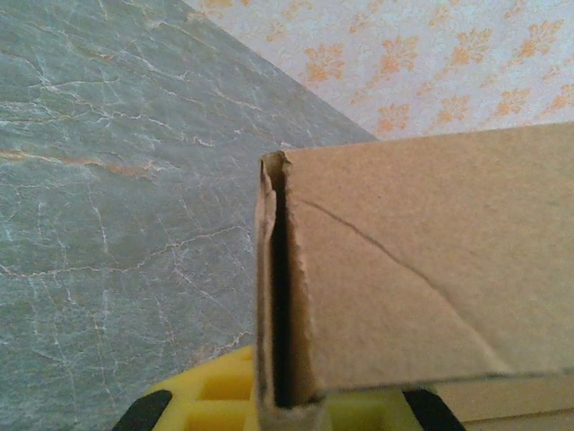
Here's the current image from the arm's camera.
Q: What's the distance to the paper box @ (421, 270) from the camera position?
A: Approx. 2.5 in.
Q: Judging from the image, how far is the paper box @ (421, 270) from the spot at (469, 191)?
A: Approx. 1.0 in.
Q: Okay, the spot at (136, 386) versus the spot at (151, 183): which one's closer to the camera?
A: The spot at (136, 386).
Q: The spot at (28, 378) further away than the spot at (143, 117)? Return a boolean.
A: False
